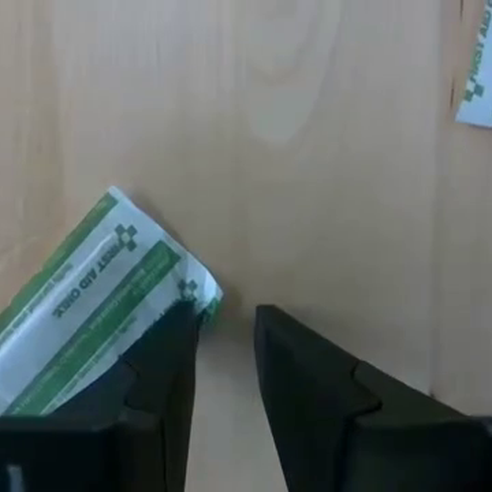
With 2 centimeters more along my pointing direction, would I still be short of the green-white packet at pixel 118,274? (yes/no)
no
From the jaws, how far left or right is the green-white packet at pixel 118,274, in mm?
left 29 millimeters
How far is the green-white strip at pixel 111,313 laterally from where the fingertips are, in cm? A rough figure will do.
left 3 centimeters
